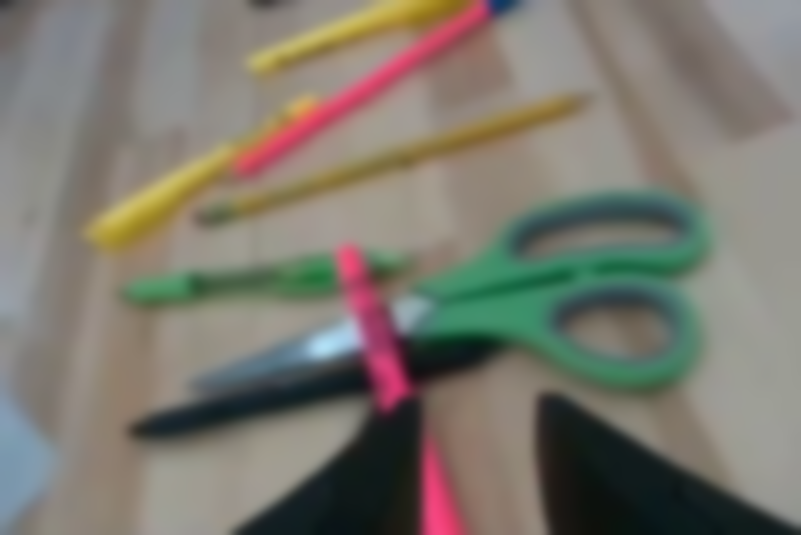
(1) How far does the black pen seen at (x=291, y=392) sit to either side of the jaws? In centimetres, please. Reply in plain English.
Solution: Just about 5.9 centimetres to the left.
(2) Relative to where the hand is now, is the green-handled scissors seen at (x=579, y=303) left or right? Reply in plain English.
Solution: Right!
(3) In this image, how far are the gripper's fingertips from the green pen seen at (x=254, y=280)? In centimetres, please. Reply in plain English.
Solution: 17.3 centimetres, roughly.
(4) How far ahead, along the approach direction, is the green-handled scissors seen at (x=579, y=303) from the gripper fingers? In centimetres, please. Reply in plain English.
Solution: Something like 9.6 centimetres.
